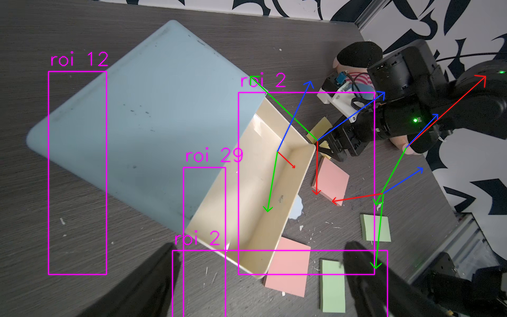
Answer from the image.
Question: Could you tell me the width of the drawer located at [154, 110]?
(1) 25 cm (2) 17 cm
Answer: 2

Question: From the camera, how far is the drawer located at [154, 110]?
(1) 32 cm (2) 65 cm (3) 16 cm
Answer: 3

